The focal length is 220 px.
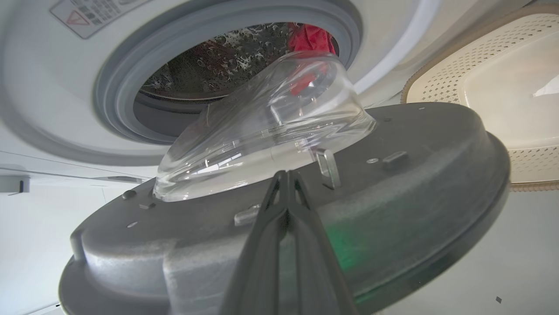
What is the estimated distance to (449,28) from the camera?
241mm

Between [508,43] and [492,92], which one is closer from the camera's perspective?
[508,43]

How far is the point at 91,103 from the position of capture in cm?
17.7

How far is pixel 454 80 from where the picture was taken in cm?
36.1

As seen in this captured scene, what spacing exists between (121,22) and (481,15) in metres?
0.350

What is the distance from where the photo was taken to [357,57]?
290 mm

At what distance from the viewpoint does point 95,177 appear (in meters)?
0.322

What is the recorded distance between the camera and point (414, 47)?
10.67 inches

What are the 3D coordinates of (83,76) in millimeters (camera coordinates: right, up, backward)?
(-141, 71, -146)

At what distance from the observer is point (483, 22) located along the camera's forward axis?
245 millimetres

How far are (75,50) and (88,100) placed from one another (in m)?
0.062

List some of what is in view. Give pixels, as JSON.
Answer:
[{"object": "washer", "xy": [53, 110]}, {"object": "part-open door", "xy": [415, 175]}]

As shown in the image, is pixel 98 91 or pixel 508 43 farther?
pixel 508 43

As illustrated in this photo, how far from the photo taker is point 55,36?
10.7 cm

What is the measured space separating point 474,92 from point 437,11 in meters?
0.272

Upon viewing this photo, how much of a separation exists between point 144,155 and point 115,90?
176 millimetres

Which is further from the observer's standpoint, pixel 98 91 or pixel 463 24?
pixel 463 24

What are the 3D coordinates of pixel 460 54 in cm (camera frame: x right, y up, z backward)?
(26.4, 17.7, -30.0)
